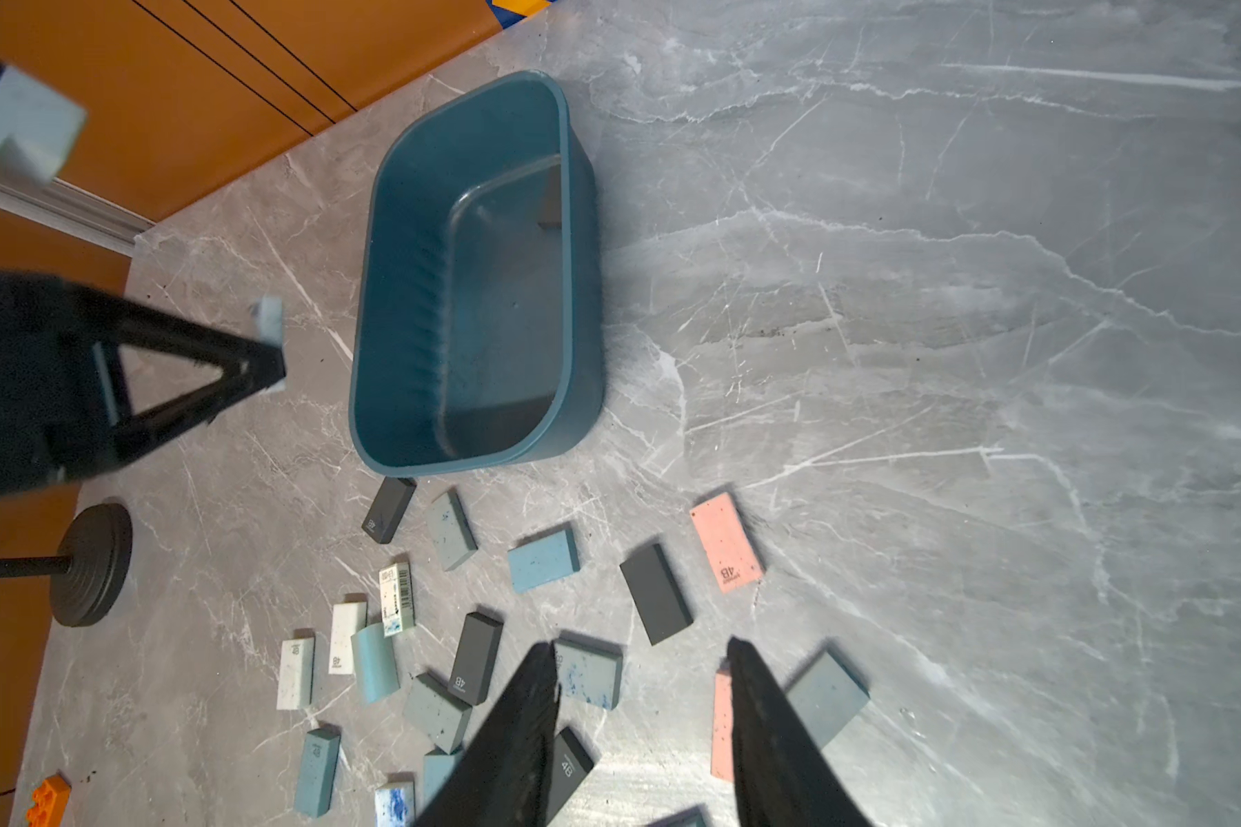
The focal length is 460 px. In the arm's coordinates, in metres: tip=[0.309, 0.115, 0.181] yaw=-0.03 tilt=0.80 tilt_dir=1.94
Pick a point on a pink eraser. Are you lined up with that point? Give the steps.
Pink eraser: pixel (727, 542)
Going straight down, the gripper lands at: (764, 587)
Error right in the image ~ -0.018 m
Error up in the image ~ 0.021 m
Image right, in the arm's axes = (cos(yaw), sin(yaw)) = (cos(-0.03), sin(-0.03)) = (1.000, -0.030)
Image up, in the arm's axes = (-sin(yaw), cos(yaw)) = (0.030, 1.000)
Move = error right * image right + error up * image up = -0.018 * (1.000, -0.030) + 0.021 * (0.030, 1.000) = (-0.017, 0.022) m
Goal = tip + move = (0.309, 0.115) + (-0.017, 0.022) = (0.292, 0.137) m
Distance to move = sqrt((-0.017)**2 + 0.022**2) = 0.028 m
Lined up (within 0.02 m)? 0.028 >= 0.02, so no
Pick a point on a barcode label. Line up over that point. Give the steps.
Barcode label: pixel (396, 597)
Going straight down, the gripper lands at: (764, 587)
Error right in the image ~ -0.249 m
Error up in the image ~ -0.015 m
Image right, in the arm's axes = (cos(yaw), sin(yaw)) = (cos(-0.03), sin(-0.03)) = (1.000, -0.030)
Image up, in the arm's axes = (-sin(yaw), cos(yaw)) = (0.030, 1.000)
Move = error right * image right + error up * image up = -0.249 * (1.000, -0.030) + (-0.015) * (0.030, 1.000) = (-0.249, -0.008) m
Goal = tip + move = (0.309, 0.115) + (-0.249, -0.008) = (0.060, 0.107) m
Distance to move = sqrt((-0.249)**2 + (-0.008)**2) = 0.249 m
Lined up before the move (within 0.02 m)? 0.249 >= 0.02, so no
